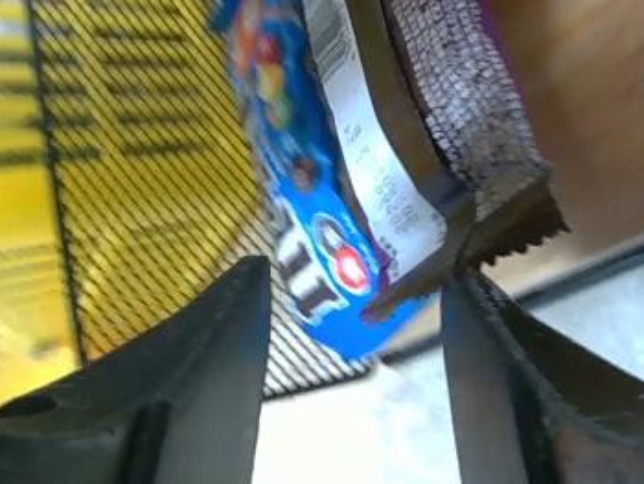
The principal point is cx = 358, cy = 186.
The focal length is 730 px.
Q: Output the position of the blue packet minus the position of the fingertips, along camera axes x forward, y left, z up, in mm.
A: (53, 8, -2)
